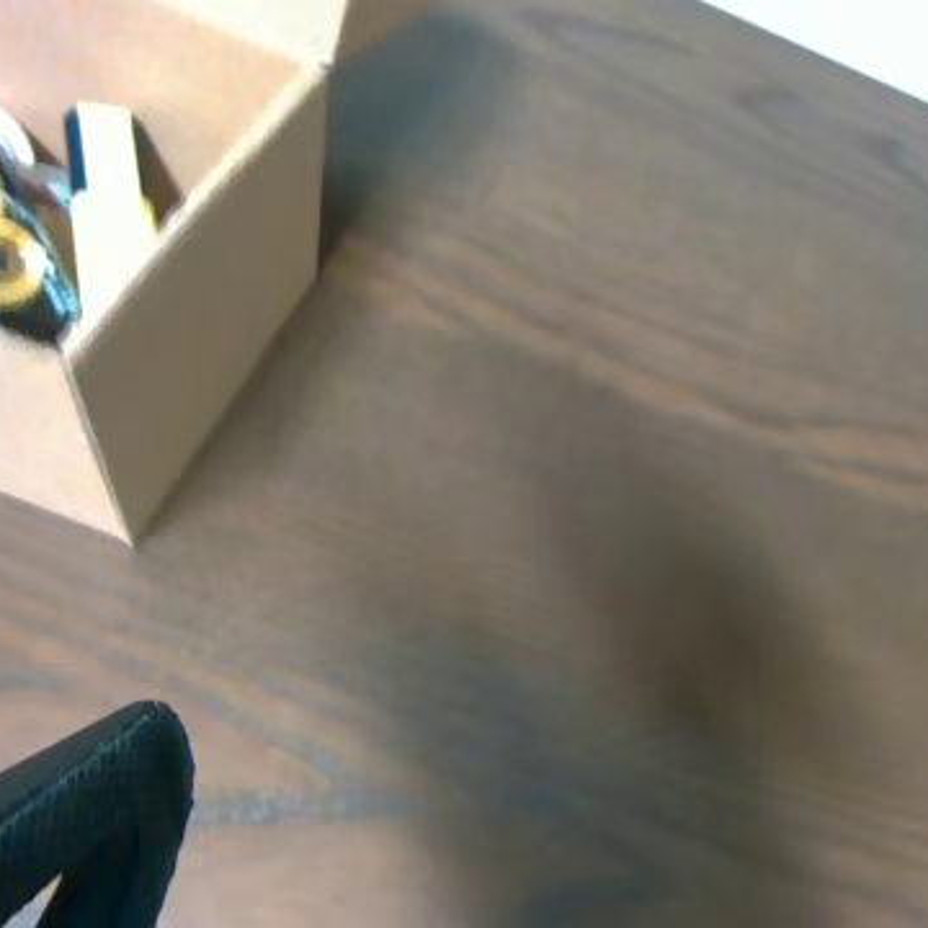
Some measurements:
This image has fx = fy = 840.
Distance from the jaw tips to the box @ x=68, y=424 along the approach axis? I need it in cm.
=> About 11.9 cm.
